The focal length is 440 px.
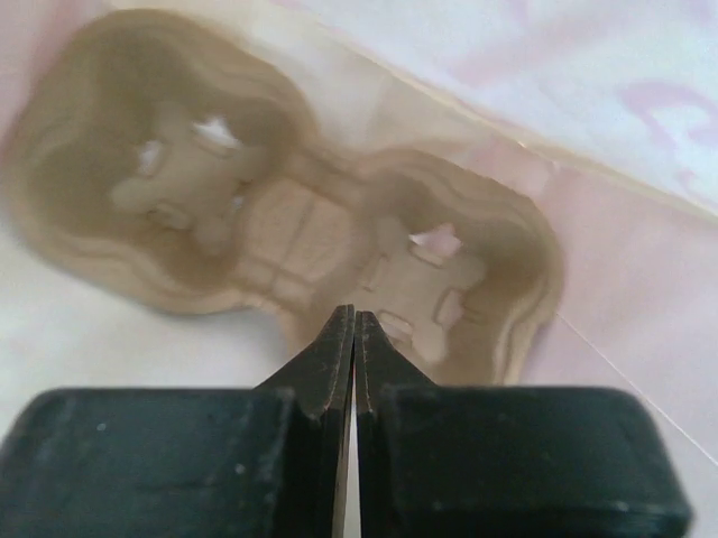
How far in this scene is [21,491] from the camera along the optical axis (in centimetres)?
2.9

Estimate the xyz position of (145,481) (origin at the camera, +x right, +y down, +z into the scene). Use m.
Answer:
(-0.015, 0.015, 0.030)

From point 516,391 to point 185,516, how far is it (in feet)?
0.083

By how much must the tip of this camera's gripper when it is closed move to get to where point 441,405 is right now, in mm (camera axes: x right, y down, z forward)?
(9, -8, -116)

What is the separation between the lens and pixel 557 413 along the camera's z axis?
3.3 cm

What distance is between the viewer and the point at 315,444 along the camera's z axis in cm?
4.7

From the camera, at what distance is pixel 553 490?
29mm

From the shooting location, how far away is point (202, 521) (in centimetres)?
2.9

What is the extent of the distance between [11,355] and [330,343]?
20.3 centimetres

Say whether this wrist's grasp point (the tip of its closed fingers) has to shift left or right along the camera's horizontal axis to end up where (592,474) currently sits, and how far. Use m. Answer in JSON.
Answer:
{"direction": "right", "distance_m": 0.019}

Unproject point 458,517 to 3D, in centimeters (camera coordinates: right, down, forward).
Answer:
(0.6, 1.6, 2.8)

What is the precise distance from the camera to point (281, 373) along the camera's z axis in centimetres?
8.9

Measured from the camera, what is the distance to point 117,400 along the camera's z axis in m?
0.033

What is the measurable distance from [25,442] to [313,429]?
0.077 ft

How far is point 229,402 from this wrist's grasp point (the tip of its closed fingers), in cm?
11.7

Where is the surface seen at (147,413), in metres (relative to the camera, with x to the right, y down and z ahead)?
(-0.016, 0.011, 0.033)

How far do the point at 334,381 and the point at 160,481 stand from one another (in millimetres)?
55

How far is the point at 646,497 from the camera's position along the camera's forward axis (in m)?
0.029

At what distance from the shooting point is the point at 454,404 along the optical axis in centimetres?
3.3
